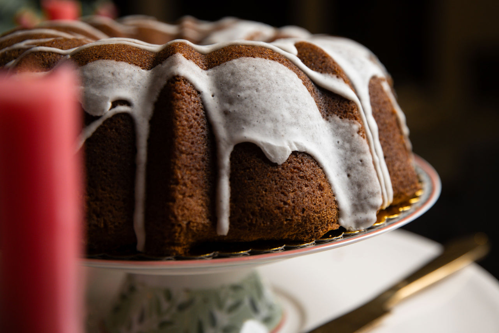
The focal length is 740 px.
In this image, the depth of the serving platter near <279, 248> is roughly 43.8 centimetres.
